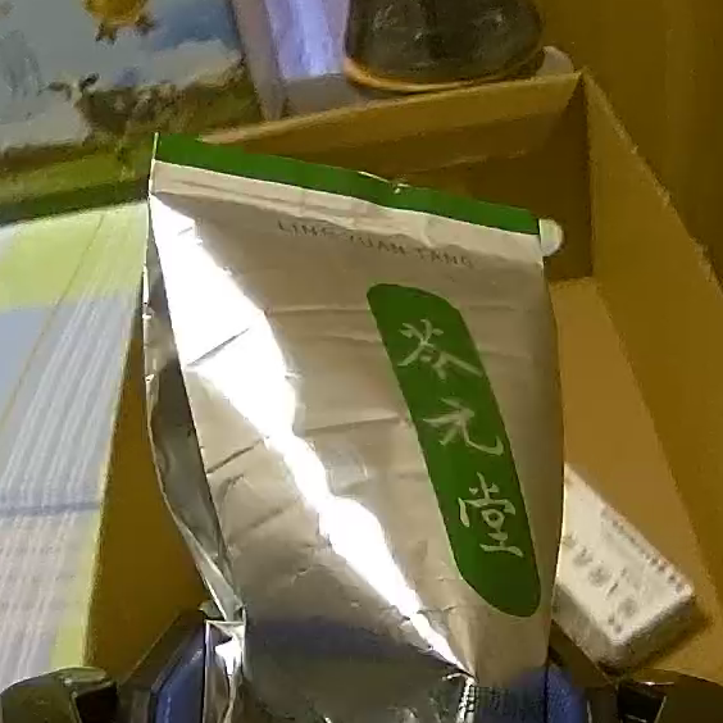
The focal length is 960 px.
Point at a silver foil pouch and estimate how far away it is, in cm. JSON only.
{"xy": [349, 336], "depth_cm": 13.0}
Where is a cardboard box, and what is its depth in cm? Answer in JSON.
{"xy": [698, 476], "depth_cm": 38.5}
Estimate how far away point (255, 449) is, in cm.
12.3
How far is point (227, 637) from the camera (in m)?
0.122
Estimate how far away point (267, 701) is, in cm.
11.7
